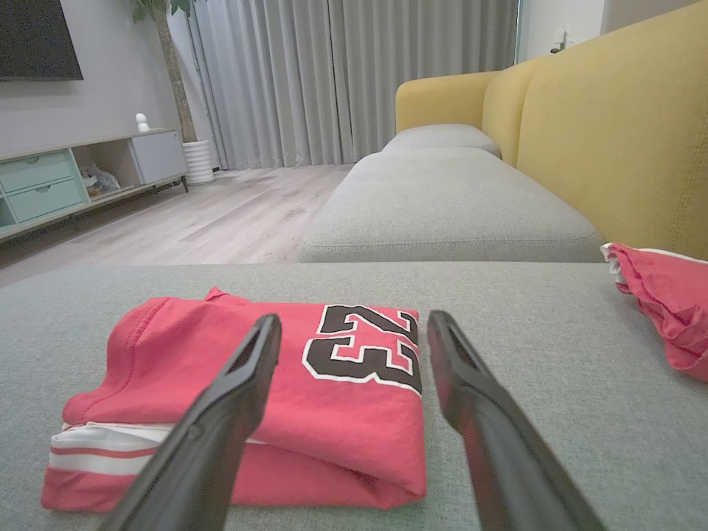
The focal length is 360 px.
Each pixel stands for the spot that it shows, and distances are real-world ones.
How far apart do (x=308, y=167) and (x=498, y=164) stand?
2.894 metres

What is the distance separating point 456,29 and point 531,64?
2.049m

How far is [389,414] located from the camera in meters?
0.183

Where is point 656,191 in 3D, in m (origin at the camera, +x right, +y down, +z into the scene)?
(0.443, -0.109, 0.535)

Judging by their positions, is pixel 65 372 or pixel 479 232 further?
pixel 479 232

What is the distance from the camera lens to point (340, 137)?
3.770 meters

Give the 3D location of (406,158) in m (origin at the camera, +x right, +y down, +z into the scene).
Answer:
(0.173, -0.350, 1.233)

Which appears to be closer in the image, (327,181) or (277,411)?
(277,411)

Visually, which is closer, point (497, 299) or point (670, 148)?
point (497, 299)

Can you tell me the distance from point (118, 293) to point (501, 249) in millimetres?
560

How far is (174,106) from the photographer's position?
3.432 metres

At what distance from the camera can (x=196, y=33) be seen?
3664mm

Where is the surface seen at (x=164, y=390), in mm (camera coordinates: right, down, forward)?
(-116, 76, 214)

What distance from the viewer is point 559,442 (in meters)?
0.192

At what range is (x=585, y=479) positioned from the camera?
173 mm

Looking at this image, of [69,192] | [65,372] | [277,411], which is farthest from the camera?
[69,192]

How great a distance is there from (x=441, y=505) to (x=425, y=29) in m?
3.802

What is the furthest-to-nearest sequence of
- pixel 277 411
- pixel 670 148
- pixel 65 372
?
pixel 670 148, pixel 65 372, pixel 277 411

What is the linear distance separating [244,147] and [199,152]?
78.4 centimetres

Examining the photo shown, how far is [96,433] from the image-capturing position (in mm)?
188

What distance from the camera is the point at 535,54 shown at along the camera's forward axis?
247.5cm

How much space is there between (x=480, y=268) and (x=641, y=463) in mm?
269

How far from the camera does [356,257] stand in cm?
64.6
